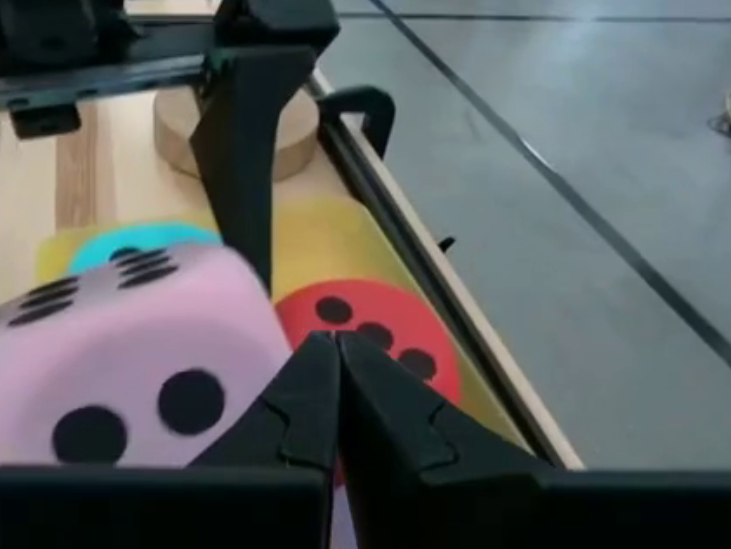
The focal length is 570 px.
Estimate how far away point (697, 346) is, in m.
1.564
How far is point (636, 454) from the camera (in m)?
1.293
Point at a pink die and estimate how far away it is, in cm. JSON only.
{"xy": [124, 360], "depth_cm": 13.4}
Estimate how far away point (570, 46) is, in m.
3.095
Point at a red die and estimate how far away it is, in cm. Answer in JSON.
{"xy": [367, 306], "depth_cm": 26.2}
